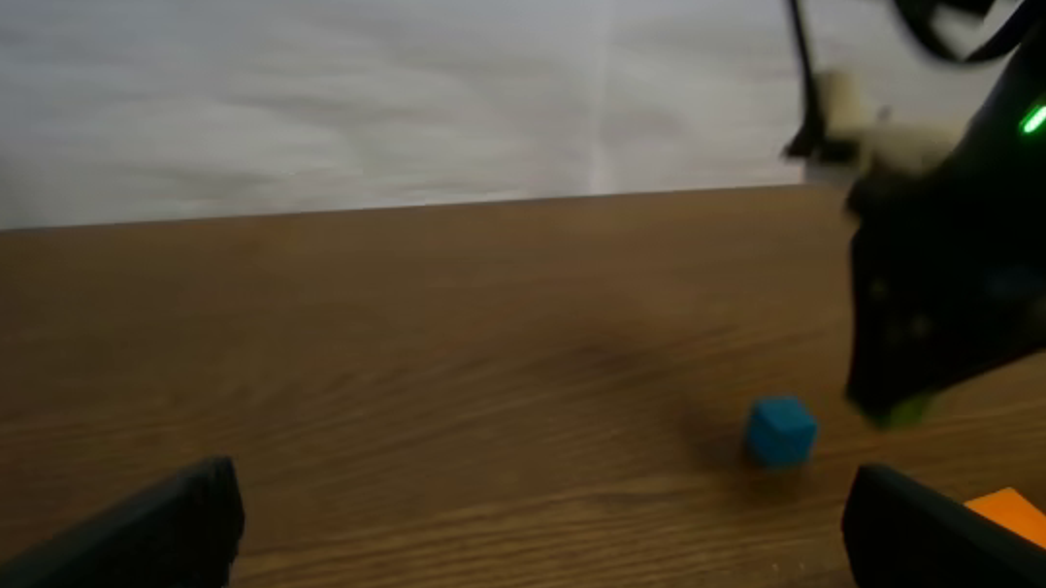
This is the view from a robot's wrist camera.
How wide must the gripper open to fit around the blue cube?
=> 36 mm
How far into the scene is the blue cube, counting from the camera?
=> 345 mm
